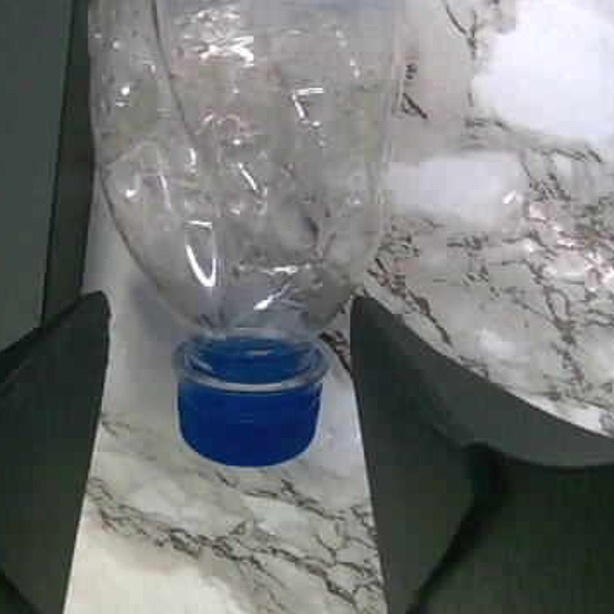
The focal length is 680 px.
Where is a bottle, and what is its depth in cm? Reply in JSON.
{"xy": [247, 11], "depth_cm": 10.5}
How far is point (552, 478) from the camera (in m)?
0.046
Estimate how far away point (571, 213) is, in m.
0.154
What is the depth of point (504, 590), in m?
0.062
